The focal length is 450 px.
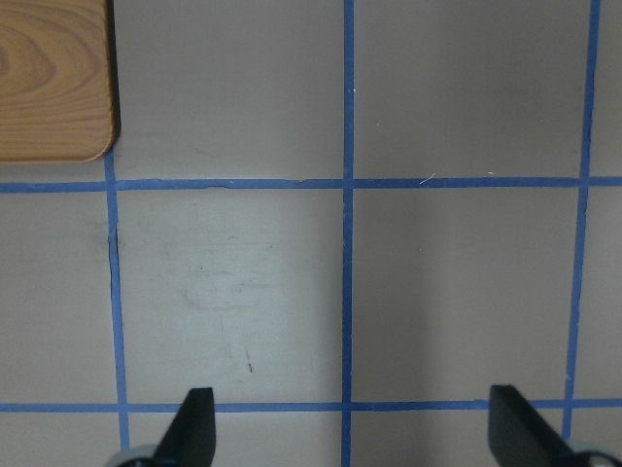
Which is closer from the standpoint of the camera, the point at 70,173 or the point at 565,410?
the point at 70,173

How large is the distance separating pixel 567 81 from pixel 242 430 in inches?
19.49

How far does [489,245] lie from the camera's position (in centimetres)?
46.7

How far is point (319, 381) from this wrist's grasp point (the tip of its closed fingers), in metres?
0.338

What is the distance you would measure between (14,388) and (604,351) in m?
0.636

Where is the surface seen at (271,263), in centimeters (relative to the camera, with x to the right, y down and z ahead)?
(-4.5, 3.2, 46.8)

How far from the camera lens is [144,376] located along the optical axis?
0.481 m

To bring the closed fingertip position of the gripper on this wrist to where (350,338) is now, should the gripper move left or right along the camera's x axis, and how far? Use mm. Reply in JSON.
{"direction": "right", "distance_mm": 25}

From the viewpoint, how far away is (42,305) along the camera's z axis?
0.472m

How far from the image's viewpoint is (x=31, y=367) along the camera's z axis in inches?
18.87

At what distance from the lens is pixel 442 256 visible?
46.8cm

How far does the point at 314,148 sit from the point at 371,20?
135 mm

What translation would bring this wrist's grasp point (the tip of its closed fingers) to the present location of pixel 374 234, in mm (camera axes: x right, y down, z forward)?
(50, -56, 304)

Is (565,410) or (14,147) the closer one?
(14,147)

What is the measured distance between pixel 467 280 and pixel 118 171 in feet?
1.238

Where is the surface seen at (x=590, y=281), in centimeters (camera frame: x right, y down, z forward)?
(28.9, 5.1, 47.1)

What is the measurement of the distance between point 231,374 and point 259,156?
233 mm

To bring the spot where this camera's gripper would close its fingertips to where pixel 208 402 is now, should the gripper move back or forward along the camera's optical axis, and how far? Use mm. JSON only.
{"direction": "back", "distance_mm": 23}

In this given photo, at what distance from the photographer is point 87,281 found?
0.469 meters

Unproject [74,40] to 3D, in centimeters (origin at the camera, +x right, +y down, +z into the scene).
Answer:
(-23.6, -18.8, 43.9)

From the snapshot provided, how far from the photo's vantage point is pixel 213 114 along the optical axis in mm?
450

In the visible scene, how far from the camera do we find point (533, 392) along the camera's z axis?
1.591ft

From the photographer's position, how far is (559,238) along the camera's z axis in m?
0.466

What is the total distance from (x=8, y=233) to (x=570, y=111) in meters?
0.588
